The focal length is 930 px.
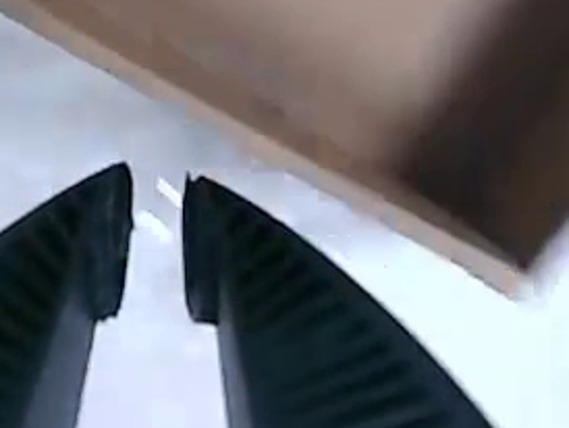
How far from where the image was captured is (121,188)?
137 mm

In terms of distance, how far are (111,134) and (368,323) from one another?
133 mm

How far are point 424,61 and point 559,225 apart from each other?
5.6 centimetres

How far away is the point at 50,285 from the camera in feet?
0.374

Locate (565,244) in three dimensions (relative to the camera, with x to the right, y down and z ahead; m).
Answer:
(0.056, 0.006, 0.195)

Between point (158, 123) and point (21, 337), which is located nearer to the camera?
point (21, 337)

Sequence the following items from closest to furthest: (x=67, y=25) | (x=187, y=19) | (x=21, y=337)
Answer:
(x=21, y=337) < (x=67, y=25) < (x=187, y=19)

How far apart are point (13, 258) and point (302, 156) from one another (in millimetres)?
80

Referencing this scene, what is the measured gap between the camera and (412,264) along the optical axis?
0.244 m

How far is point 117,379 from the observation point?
24.3 cm

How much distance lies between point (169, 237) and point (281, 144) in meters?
0.061

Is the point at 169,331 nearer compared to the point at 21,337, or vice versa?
the point at 21,337

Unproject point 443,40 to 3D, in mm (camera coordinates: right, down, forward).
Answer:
(39, -43, 232)

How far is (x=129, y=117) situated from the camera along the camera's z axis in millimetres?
227

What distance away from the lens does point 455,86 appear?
23.4cm

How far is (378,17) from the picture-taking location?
9.02 inches

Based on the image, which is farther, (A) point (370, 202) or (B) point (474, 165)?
(B) point (474, 165)

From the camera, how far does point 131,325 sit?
240 mm

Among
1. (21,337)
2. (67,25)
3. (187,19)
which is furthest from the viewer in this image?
(187,19)

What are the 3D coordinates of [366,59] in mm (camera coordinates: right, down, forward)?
(20, -38, 231)

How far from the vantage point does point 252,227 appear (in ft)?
0.423

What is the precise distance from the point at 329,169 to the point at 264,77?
0.160ft

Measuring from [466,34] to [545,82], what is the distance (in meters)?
0.023
